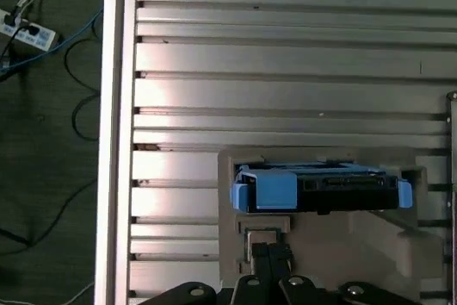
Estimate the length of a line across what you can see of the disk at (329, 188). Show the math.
True span: about 11.3 cm
Endpoints: (232, 188), (412, 188)
Span in pixels = 412 - 232 = 180 px
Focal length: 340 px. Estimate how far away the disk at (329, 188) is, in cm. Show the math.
Depth = focal length * true span / span in pixels = 340 * 11.3 / 180 = 21.3 cm
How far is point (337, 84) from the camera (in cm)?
38.5
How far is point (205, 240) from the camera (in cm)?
37.5
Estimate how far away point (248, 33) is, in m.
0.386
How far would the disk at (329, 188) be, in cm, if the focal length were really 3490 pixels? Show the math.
Depth = focal length * true span / span in pixels = 3490 * 11.3 / 180 = 219.1 cm
